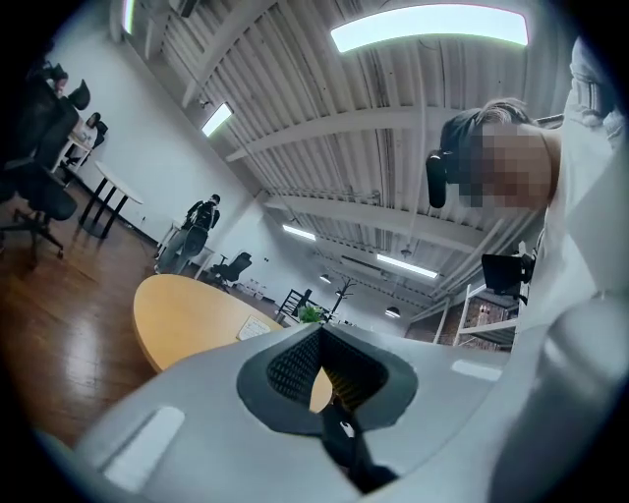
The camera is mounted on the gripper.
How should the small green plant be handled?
Gently, without crushing its leaves

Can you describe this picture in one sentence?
A tilted fisheye view from a gripper shows a large room with a wooden floor, a ribbed white ceiling with long lights, a table with a rounded edge, and a person with a blurred face close by on the right.

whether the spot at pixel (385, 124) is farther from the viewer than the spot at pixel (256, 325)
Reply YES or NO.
YES.

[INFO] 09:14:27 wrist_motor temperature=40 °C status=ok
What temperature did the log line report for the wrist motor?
40 °C

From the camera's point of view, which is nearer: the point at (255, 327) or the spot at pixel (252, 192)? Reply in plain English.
Should be the point at (255, 327).

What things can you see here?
People, tables, office chairs, ceiling lights, a green plant

